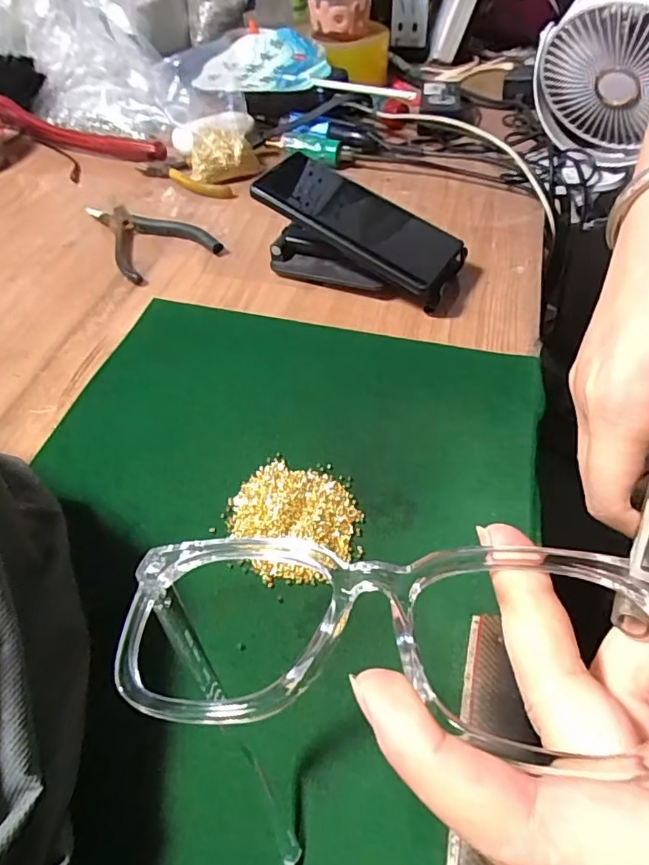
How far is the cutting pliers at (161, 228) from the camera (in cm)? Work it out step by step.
Edges: (87, 213), (225, 248)
Real size across the line of sight ~ 13.3 cm
Size in pixels = sqrt((225 - 87)**2 + (248 - 213)**2) = 142 px
Focal length ~ 540 px
Distance = focal length * real size / size in pixels = 540 * 13.3 / 142 = 50.6 cm
